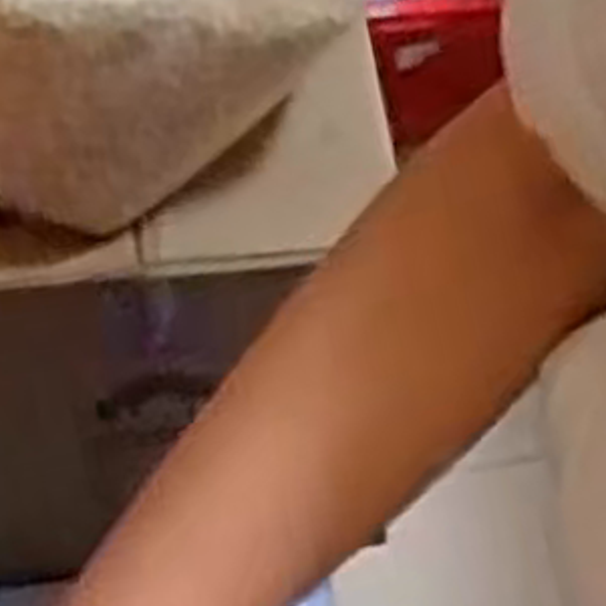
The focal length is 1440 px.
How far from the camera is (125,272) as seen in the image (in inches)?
26.14

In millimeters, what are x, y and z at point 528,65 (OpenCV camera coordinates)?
(61, -64, 383)

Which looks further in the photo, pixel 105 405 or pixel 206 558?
pixel 105 405

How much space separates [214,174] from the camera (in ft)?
2.233

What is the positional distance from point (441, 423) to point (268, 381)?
0.053m

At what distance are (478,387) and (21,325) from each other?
0.307m

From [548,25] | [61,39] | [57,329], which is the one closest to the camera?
[548,25]

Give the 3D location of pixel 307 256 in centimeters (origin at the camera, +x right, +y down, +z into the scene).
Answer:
(0.2, -2.2, 67.9)

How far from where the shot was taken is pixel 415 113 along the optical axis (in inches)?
76.45

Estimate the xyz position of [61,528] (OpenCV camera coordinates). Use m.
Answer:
(-0.131, 0.122, 0.810)

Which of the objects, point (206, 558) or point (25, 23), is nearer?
point (206, 558)

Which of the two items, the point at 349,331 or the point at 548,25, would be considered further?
the point at 349,331

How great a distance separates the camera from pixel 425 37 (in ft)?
6.326

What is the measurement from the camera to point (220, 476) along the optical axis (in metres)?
0.409

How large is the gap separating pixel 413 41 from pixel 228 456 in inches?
61.98

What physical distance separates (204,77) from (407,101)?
1353 millimetres

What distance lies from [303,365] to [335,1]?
0.285m

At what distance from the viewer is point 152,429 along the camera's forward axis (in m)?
0.736

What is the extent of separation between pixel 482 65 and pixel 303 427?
162.1 cm

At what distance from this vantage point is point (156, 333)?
688 millimetres

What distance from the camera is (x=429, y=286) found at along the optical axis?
0.419 m

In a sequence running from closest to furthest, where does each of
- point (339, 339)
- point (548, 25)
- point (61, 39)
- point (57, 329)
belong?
point (548, 25), point (339, 339), point (61, 39), point (57, 329)

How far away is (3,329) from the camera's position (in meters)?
0.675
